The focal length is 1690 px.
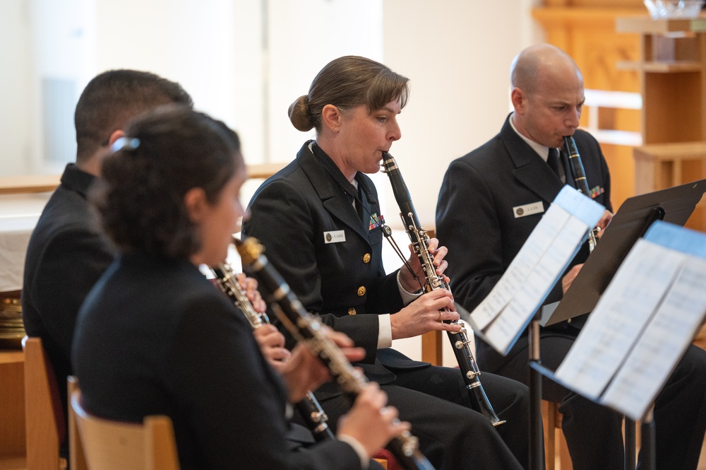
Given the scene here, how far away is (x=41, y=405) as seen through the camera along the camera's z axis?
10.8 feet

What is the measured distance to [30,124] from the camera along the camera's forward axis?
12039 mm

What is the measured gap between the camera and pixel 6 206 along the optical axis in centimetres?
1196

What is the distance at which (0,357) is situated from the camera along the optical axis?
4660 millimetres

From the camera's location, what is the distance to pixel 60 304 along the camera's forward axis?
3.34 metres

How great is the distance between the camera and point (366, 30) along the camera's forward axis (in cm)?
1248

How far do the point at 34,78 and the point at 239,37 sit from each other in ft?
4.94

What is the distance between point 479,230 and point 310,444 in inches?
74.2

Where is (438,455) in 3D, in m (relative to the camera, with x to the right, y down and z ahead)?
(0.20, 0.51, 3.92)

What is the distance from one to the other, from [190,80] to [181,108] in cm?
965

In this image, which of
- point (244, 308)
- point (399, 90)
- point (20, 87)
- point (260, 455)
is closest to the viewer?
point (260, 455)

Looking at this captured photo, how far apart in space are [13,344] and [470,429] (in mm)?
1537

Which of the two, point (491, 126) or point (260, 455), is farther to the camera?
point (491, 126)

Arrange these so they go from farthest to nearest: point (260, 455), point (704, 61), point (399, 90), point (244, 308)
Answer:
point (704, 61) → point (399, 90) → point (244, 308) → point (260, 455)

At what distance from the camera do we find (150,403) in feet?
8.20

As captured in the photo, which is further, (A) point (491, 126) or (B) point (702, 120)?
(A) point (491, 126)

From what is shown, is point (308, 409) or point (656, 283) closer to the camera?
point (656, 283)

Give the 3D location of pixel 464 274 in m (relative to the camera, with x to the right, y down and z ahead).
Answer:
(0.33, 0.12, 5.07)

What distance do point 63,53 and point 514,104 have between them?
268 inches

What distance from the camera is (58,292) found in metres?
3.33

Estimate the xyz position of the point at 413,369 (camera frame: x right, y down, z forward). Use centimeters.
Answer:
(16, 36, 448)

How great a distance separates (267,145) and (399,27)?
4.63ft

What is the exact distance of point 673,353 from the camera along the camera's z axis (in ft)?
8.45
